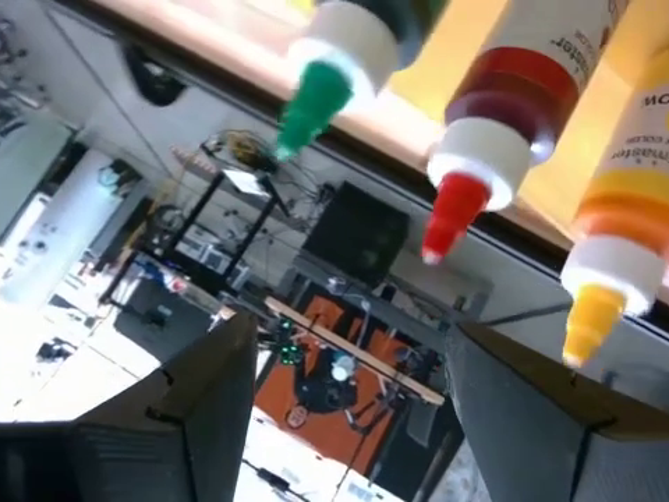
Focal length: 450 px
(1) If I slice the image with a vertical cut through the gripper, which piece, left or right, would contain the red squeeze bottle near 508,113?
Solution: right
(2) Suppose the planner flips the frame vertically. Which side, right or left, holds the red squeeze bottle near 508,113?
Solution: right
